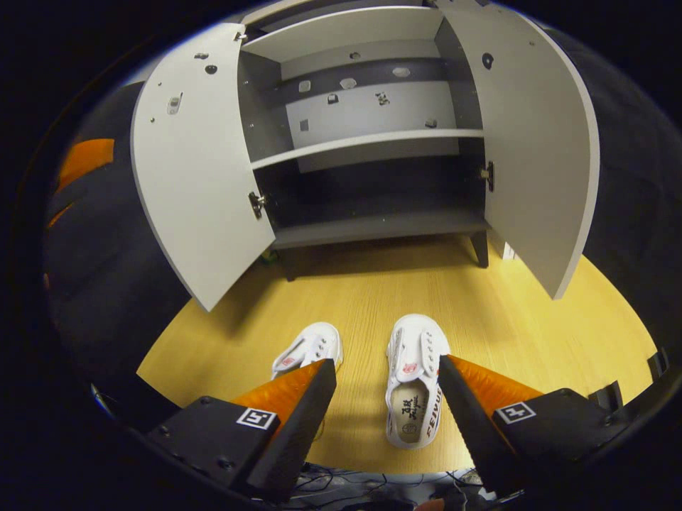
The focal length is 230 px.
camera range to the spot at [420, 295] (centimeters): 41.8
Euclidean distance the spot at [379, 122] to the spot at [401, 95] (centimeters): 11.9
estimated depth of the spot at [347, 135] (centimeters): 59.0
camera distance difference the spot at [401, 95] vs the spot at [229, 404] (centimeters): 40.7
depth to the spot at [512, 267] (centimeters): 40.8
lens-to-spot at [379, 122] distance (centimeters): 54.7
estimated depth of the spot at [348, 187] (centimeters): 69.1
